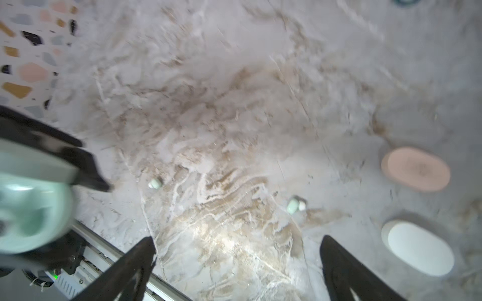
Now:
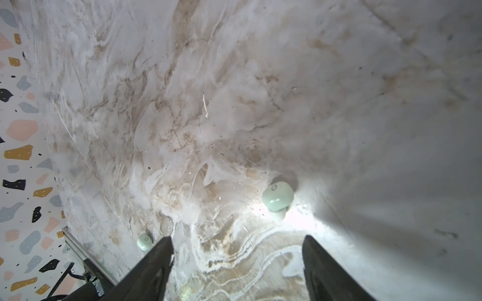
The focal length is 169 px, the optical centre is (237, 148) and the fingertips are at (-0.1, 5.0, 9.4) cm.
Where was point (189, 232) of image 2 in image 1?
[199, 178]
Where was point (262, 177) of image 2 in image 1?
[255, 152]
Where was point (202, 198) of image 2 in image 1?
[217, 158]
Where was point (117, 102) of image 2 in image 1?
[174, 94]
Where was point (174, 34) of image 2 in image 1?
[232, 81]
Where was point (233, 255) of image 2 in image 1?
[226, 190]
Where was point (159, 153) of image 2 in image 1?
[197, 130]
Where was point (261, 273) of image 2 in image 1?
[240, 199]
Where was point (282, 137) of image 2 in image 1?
[268, 137]
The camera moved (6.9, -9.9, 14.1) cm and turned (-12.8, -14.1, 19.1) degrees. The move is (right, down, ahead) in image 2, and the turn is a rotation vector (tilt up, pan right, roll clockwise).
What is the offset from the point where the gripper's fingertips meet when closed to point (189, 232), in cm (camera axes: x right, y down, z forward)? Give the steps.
In image 1: (199, 178)
Lens distortion: small
Without the rotation = (199, 178) rotated by (12.8, 14.1, -19.1) degrees = (246, 144)
Parallax in y = 144 − 232 = -88 px
Pixels from centre = 144 − 148 = -4 px
Depth = (focal length × move down − pixels from centre × move ahead) / parallax = (169 × (-9.9) − (-4) × 14.1) / (-88) = (-1673.1 − (-56.4)) / (-88) = -1616.7 / (-88) = 18.4 cm
Right of the camera ≈ -5.2 cm
Down from the camera ≈ 8.5 cm
Offset = (right, down, depth) − fingertips = (-5.2, 8.5, 18.4) − (-0.1, 5.0, 9.4) = (-5.1, 3.5, 9.0) cm
Would closing now pinch that exact spot? no
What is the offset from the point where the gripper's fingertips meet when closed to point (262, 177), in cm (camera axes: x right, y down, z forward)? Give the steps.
In image 1: (255, 152)
Lens distortion: small
Without the rotation = (255, 152) rotated by (12.8, 14.1, -19.1) degrees = (293, 99)
Parallax in y = 99 − 177 = -78 px
Pixels from centre = 99 − 148 = -49 px
Depth = (focal length × move down − pixels from centre × move ahead) / parallax = (169 × (-9.9) − (-49) × 14.1) / (-78) = (-1673.1 − (-690.9)) / (-78) = -982.2 / (-78) = 12.6 cm
Right of the camera ≈ 1.8 cm
Down from the camera ≈ 2.0 cm
Offset = (right, down, depth) − fingertips = (1.8, 2.0, 12.6) − (-0.1, 5.0, 9.4) = (1.9, -3.0, 3.2) cm
Would closing now pinch that exact spot? no
